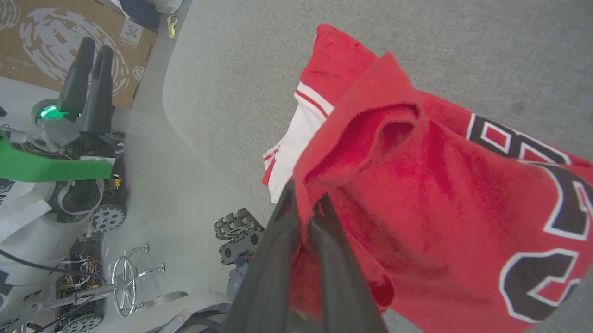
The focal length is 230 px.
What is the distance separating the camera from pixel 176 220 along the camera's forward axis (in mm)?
1391

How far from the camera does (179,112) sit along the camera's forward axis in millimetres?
431

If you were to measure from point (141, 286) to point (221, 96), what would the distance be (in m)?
1.816

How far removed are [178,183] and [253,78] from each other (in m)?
1.275

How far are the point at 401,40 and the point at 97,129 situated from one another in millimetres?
292

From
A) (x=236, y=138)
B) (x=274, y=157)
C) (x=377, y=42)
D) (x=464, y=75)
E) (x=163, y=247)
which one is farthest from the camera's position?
(x=163, y=247)

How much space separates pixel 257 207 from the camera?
0.978 feet

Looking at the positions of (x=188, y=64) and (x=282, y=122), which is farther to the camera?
(x=188, y=64)

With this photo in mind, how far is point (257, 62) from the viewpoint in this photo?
0.301 m

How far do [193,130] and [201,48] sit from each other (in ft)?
0.471

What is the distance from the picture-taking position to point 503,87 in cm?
15.4

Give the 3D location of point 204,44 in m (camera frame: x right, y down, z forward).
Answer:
(-0.160, -0.211, 0.391)

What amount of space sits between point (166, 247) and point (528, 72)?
1733 millimetres

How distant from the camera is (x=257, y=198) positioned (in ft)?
0.978

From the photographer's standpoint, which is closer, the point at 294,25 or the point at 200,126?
the point at 294,25

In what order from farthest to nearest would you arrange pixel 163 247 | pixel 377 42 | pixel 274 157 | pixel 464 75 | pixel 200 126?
pixel 163 247 > pixel 200 126 > pixel 274 157 > pixel 377 42 > pixel 464 75

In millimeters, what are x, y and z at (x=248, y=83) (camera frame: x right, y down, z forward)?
(-65, -112, 309)

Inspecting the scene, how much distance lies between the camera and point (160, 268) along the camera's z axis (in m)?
1.450

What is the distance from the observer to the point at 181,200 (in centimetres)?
134.7

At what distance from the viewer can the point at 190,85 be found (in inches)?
15.91

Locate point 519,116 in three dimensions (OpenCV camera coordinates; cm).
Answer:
(14.9, -3.3, 14.7)

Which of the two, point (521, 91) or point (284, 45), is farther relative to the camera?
point (284, 45)
